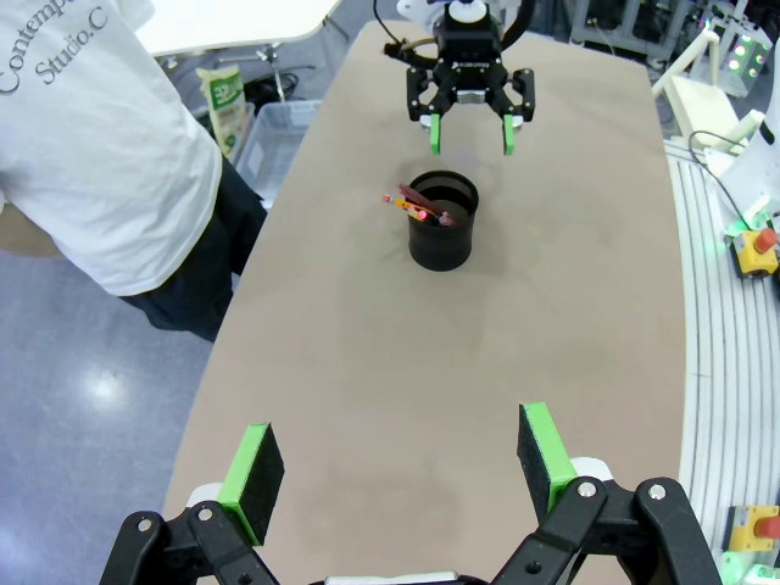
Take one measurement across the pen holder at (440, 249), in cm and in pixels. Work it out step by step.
Real size ≈ 12.3 cm
Edges: (441, 271), (445, 171)
Size in pixels = √((445 - 441)² + (271 - 171)²) = 100 px
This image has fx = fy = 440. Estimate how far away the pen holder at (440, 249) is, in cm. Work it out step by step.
Depth = focal length · real size / size in pixels = 440 · 12.3 / 100 = 54.1 cm
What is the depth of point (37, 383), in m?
1.56
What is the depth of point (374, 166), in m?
0.64
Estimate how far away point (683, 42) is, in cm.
188.5
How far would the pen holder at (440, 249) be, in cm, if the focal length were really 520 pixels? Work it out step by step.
Depth = focal length · real size / size in pixels = 520 · 12.3 / 100 = 64.0 cm
